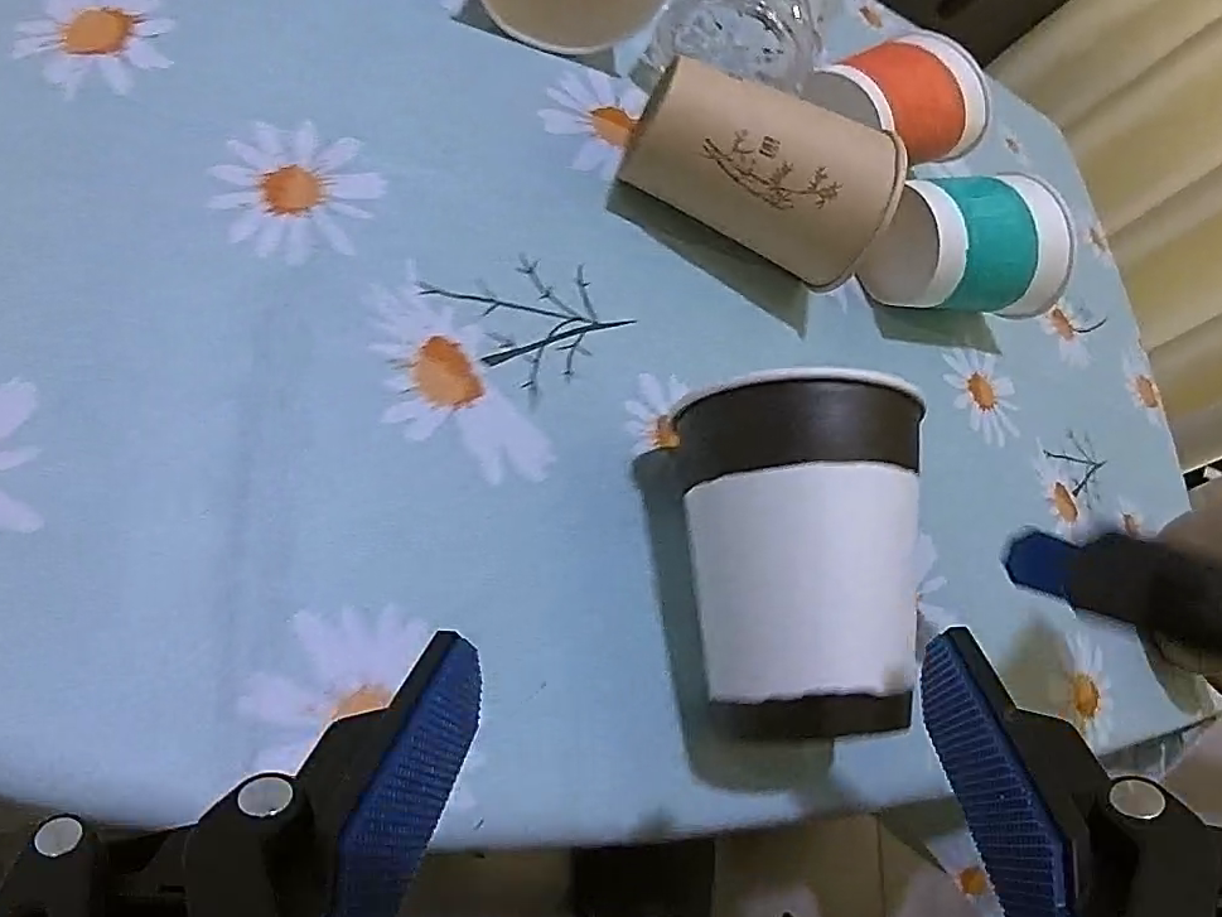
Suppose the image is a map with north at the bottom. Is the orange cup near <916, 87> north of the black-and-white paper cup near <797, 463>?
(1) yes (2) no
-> (2)
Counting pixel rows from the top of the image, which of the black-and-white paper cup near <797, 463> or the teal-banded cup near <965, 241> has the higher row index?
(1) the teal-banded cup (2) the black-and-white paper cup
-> (2)
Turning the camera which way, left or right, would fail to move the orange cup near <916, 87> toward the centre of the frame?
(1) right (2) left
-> (2)
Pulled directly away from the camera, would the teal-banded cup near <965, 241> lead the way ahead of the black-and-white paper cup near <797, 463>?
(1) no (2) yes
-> (2)
